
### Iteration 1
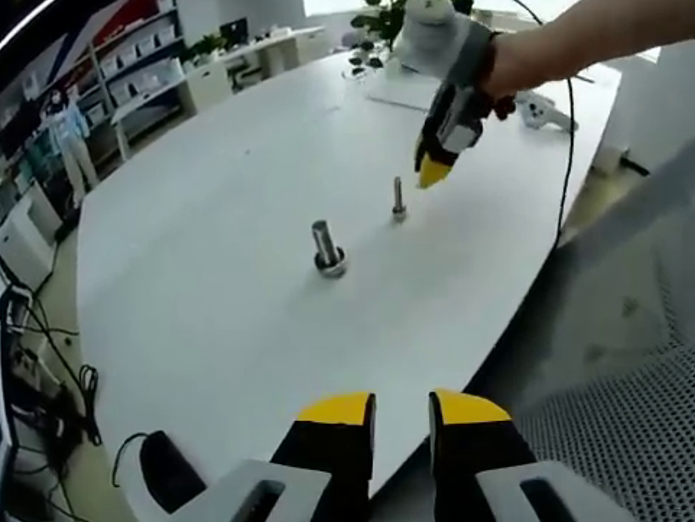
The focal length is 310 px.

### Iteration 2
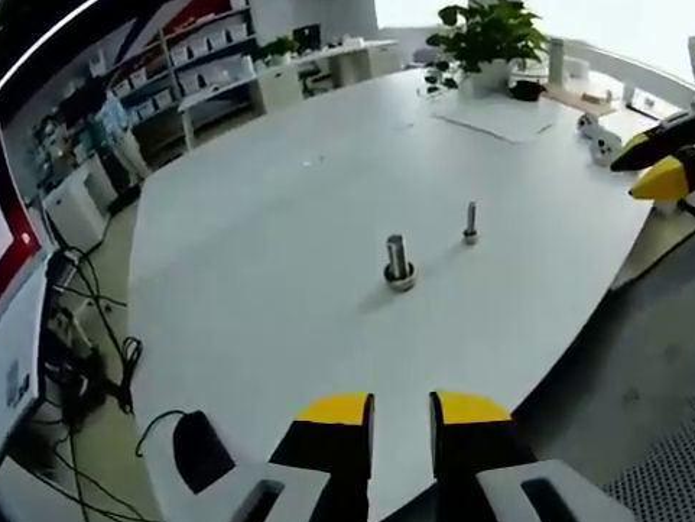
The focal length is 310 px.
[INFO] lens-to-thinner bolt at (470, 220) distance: 37.0 centimetres
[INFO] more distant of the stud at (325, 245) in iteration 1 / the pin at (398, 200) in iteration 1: the pin
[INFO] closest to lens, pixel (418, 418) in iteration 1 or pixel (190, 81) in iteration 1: pixel (418, 418) in iteration 1
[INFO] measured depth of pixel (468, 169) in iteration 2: 51.1 centimetres
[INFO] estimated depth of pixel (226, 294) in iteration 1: 36.6 centimetres
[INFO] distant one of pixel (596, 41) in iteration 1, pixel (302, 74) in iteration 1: pixel (302, 74) in iteration 1
